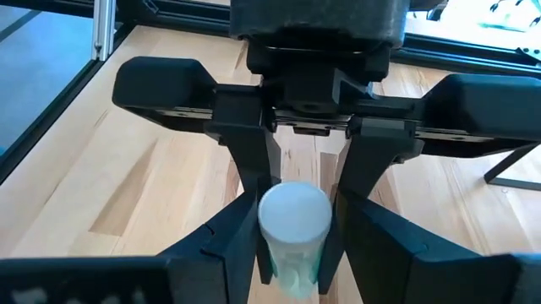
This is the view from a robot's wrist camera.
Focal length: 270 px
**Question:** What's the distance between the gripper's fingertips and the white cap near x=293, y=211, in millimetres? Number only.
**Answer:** 18

